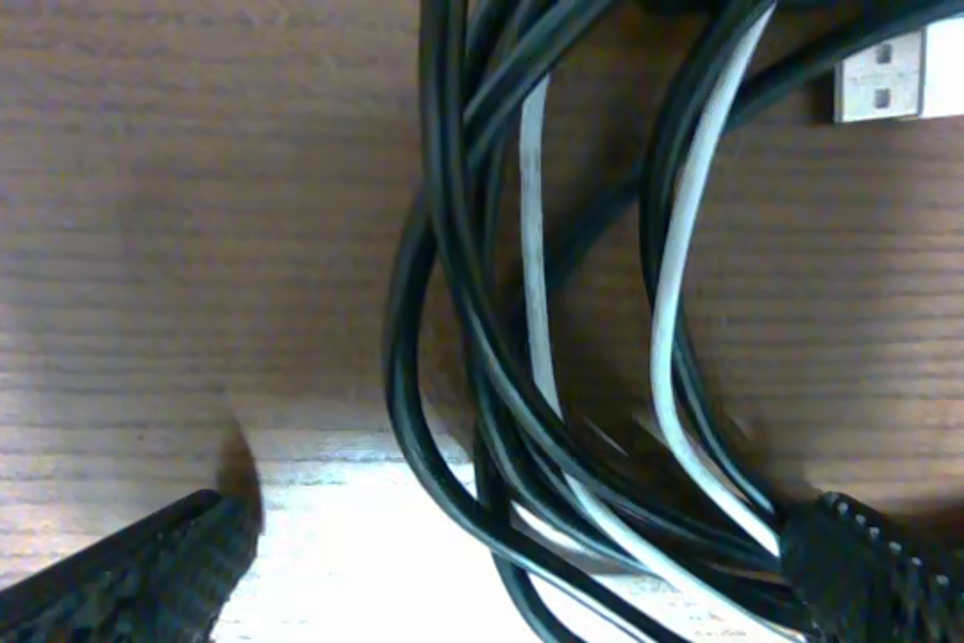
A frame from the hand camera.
Question: I need to know whether the white USB plug is less than 5 cm from the hand's fingertips. Return a boolean.
Answer: false

